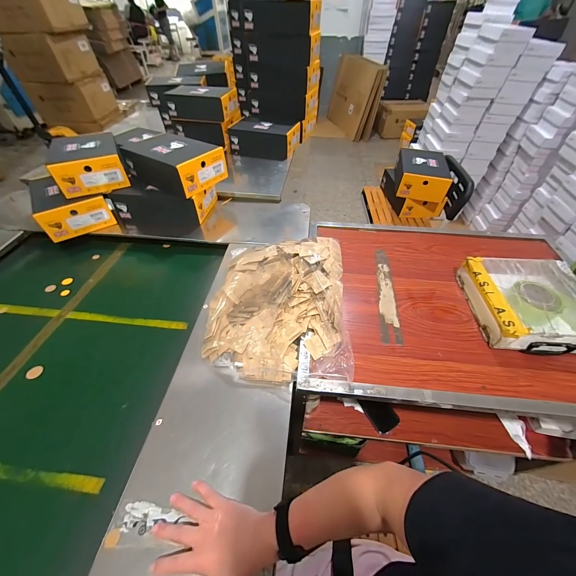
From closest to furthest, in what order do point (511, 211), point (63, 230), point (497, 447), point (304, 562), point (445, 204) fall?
point (304, 562), point (497, 447), point (63, 230), point (445, 204), point (511, 211)

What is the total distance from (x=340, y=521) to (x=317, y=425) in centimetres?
47.8

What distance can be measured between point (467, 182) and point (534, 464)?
3.516 ft

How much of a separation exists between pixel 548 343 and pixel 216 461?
0.734 metres

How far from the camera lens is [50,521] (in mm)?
459

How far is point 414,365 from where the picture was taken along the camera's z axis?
1.915ft

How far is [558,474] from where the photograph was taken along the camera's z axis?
114.0 cm

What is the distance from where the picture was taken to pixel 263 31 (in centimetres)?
118.0

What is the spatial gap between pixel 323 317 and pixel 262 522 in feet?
1.267

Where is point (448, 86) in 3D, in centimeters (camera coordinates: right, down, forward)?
(113.1, -141.8, 180.5)

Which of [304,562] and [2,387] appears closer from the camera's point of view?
[304,562]

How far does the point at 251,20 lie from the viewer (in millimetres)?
1160

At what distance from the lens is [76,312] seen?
2.477ft

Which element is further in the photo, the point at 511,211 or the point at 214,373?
the point at 511,211

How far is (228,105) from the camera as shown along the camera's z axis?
1340 mm

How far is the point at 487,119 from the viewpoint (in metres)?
1.662

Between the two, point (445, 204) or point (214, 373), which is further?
point (445, 204)

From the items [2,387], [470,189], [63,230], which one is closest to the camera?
[2,387]

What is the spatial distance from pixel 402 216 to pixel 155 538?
1372mm

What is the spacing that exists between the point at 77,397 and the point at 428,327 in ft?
2.741

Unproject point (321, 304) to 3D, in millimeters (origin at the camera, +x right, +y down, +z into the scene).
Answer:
(82, 40, 640)

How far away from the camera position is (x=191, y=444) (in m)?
0.501

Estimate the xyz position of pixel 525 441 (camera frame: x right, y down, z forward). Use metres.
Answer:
(0.689, 0.444, 0.753)
